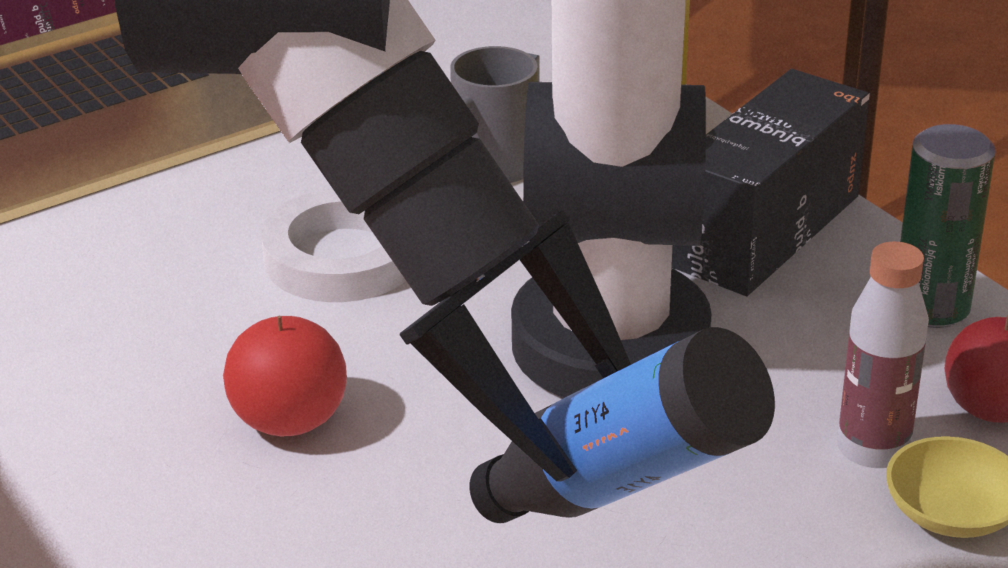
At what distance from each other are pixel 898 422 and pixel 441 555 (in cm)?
29.0

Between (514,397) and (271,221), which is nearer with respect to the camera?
(514,397)

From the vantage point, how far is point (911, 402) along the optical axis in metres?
1.146

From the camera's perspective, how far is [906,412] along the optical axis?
3.766 feet

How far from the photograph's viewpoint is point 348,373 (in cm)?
125.5

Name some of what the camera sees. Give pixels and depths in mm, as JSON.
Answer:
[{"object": "bowl", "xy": [951, 486], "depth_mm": 1147}]

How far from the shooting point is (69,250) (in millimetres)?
1382

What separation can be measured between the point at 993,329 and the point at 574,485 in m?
0.461

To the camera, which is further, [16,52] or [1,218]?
[16,52]

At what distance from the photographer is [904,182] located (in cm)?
260.9

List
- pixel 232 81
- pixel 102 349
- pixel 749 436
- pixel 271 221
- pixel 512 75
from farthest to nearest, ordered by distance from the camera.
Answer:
1. pixel 232 81
2. pixel 512 75
3. pixel 271 221
4. pixel 102 349
5. pixel 749 436

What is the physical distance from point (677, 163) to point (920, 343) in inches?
7.08

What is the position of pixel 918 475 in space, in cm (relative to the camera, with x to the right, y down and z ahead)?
(25.3, 11.7, 115.0)

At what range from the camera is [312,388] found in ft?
3.814

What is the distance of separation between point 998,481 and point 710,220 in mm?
281

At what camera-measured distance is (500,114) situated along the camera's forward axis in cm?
141.6

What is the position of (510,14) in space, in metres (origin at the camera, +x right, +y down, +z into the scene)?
(0.005, -0.241, 1.689)

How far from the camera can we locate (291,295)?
4.367 feet
